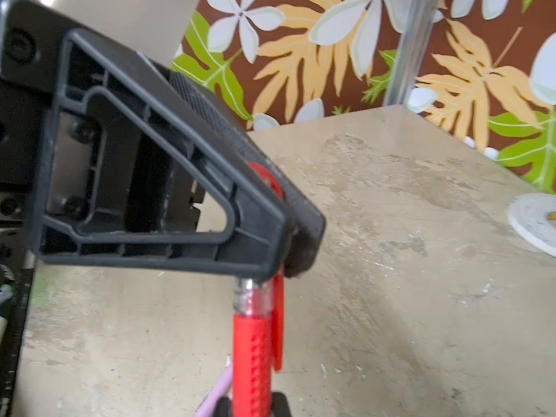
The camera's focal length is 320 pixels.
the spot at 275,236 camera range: 70 millimeters.
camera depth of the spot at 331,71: 694 millimeters.
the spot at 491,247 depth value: 430 millimeters.
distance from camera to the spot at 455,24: 655 millimeters.
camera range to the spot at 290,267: 87 millimeters.
